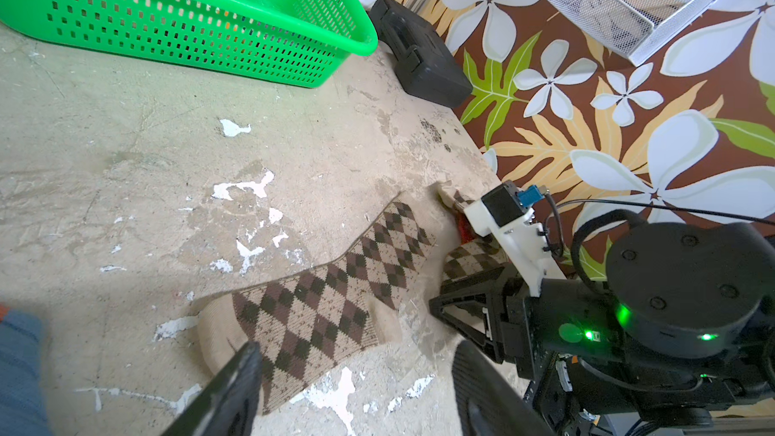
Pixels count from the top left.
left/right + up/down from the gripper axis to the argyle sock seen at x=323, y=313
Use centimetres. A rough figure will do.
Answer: left by 3 cm / down by 10 cm
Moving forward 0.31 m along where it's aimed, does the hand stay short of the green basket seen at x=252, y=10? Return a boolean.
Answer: false
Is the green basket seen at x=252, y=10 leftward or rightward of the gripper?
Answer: left
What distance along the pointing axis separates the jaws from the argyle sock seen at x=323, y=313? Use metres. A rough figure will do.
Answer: 0.11 m
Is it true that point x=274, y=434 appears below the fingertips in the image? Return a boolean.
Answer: true
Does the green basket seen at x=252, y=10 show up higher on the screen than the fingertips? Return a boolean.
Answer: true
